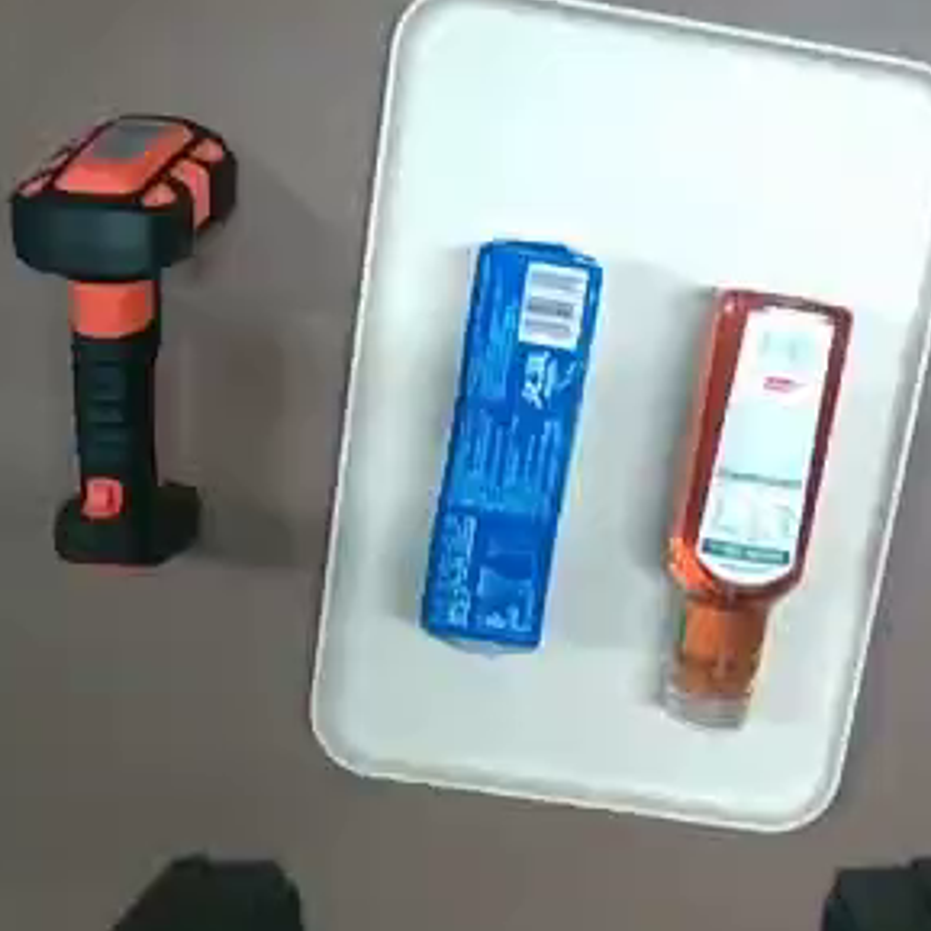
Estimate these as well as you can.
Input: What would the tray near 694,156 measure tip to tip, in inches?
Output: 14.9 inches, roughly.
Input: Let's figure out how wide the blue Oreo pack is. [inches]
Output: About 2.1 inches, judging by the image.
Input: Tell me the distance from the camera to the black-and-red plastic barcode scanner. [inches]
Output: That's 18.2 inches.
